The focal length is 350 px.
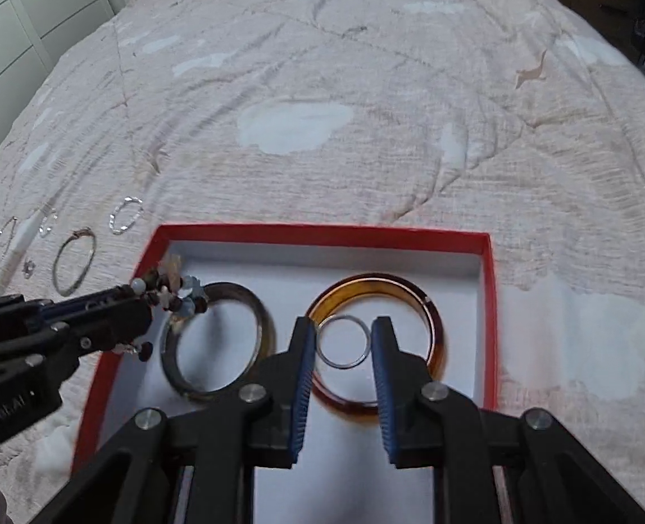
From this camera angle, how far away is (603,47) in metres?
0.234

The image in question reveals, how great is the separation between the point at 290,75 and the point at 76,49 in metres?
1.202

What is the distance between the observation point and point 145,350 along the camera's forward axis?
0.153 m

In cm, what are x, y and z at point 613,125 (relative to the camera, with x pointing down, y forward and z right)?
(-10.4, 18.3, 22.9)

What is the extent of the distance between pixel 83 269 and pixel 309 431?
239mm

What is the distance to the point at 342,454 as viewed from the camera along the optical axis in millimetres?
152

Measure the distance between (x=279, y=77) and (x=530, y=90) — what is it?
25.9 cm

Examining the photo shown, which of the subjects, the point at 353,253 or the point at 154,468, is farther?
the point at 353,253

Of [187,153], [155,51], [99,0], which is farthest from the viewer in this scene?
[99,0]

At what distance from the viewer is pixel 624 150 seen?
0.171 metres

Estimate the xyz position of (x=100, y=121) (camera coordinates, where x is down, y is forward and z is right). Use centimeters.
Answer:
(-20.6, 41.5, -34.3)

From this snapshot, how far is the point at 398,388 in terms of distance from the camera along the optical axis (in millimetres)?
82

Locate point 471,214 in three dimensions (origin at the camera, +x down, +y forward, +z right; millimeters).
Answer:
(-28, 196, 91)

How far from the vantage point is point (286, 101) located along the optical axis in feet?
0.993

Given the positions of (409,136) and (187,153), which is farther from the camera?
(187,153)

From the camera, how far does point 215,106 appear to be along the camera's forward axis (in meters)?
0.333

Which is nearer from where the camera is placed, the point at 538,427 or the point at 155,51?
the point at 538,427

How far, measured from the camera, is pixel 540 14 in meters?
0.289

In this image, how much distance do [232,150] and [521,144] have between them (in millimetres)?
236

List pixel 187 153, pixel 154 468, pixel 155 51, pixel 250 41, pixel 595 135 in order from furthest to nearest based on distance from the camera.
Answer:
pixel 155 51
pixel 250 41
pixel 187 153
pixel 595 135
pixel 154 468

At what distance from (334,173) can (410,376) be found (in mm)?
180

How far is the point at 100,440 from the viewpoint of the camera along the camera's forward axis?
0.157 metres

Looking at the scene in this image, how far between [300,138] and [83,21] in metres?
1.934
